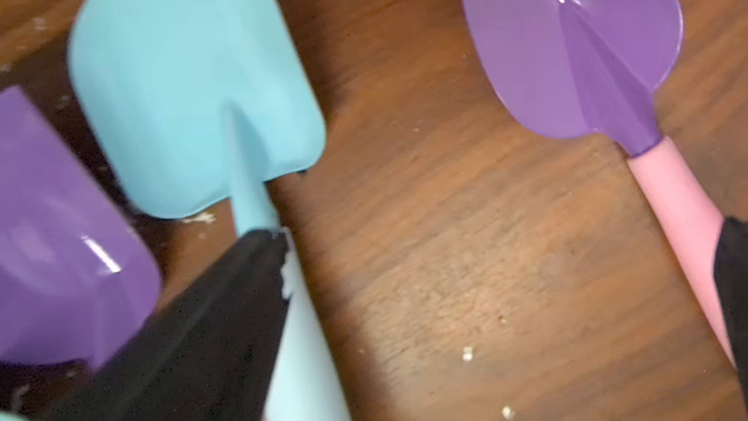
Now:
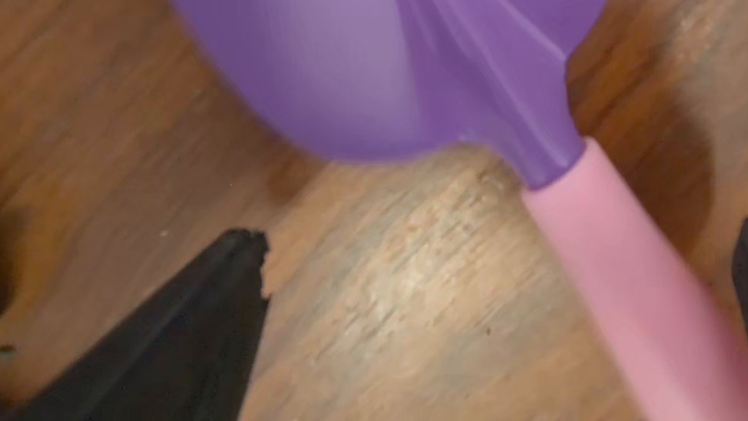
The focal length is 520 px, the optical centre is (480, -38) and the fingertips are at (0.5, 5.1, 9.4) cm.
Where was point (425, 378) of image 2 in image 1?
[528, 272]
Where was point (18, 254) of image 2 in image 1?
[336, 116]
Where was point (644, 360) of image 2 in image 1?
[700, 263]
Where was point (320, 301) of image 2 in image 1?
[485, 199]
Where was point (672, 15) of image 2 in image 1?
[715, 92]
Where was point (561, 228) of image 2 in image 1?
[648, 176]
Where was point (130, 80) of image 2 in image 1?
[433, 39]
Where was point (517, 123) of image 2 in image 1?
[627, 120]
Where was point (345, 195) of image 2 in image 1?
[519, 138]
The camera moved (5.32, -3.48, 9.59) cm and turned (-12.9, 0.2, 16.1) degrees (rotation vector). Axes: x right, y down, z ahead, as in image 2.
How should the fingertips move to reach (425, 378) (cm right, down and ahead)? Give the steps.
Match in image 1: (528, 272)
Lens distortion: small
Without the rotation = (528, 272) rotated by (12.9, -0.2, -16.1) degrees = (583, 109)
Shift in y = 109 - 378 = -269 px
Pixels from centre = 109 - (-38) = 147 px
Depth = (focal length * move down - pixels from centre * move ahead) / shift = (520 * (-3.48) - 147 * 9.59) / (-269) = (-1809.6 - 1409.73) / (-269) = -3219.33 / (-269) = 12.0 cm
Right of the camera ~ -1.3 cm
Down from the camera ~ 9.0 cm
From the fingertips = (right, down, depth) - fingertips = (-1.3, 9.0, 12.0) - (0.5, 5.1, 9.4) = (-1.8, 3.9, 2.6) cm
Is that point where the fingertips would close? no
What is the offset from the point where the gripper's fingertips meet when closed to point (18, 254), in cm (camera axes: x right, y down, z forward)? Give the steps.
Match in image 1: (336, 116)
Lens distortion: small
Without the rotation = (336, 116) rotated by (12.9, -0.2, -16.1) degrees = (371, 28)
Shift in x = 371 - 18 = 353 px
Pixels from centre = 371 - 480 = -109 px
Depth = (focal length * move right - pixels from centre * move ahead) / shift = (520 * 5.32 - (-109) * 9.59) / 353 = (2766.4 - (-1045.31)) / 353 = 3811.71 / 353 = 10.8 cm
Right of the camera ~ -9.7 cm
Down from the camera ~ 5.7 cm
From the fingertips = (right, down, depth) - fingertips = (-9.7, 5.7, 10.8) - (0.5, 5.1, 9.4) = (-10.2, 0.6, 1.4) cm
Is that point where the fingertips would close? no
